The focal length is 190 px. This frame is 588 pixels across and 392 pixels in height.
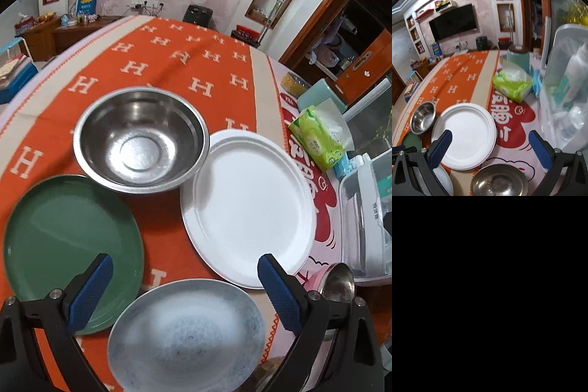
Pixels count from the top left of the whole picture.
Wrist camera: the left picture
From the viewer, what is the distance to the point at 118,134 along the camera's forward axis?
9.06 inches

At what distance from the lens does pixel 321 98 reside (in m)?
0.331

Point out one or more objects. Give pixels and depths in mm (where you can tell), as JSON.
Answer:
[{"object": "large steel bowl", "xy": [140, 140], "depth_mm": 241}, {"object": "pale patterned plate", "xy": [187, 335], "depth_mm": 179}, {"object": "white plate", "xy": [248, 208], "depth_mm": 266}, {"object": "green plate", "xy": [69, 241], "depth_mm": 181}, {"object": "small steel bowl", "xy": [338, 281]}, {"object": "blue stool", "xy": [18, 84]}]

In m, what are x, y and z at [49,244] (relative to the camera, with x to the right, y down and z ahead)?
(-0.178, 0.058, 0.170)

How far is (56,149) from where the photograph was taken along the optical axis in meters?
0.216

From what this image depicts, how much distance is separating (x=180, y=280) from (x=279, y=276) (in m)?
0.129

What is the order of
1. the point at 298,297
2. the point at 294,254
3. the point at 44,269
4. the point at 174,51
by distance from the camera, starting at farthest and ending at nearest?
the point at 174,51
the point at 294,254
the point at 44,269
the point at 298,297

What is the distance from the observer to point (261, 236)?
258 mm

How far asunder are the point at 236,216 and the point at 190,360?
21.1 centimetres

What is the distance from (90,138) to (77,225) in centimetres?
10.7

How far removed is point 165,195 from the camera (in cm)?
23.9

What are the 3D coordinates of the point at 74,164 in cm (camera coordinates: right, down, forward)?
(-16.8, -4.7, 21.7)

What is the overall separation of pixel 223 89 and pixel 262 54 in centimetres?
42.0

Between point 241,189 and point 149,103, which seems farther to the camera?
point 241,189

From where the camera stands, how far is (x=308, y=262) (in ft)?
0.884

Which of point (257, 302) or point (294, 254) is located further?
point (294, 254)

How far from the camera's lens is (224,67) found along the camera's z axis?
1.311 feet

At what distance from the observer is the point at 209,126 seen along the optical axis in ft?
0.986
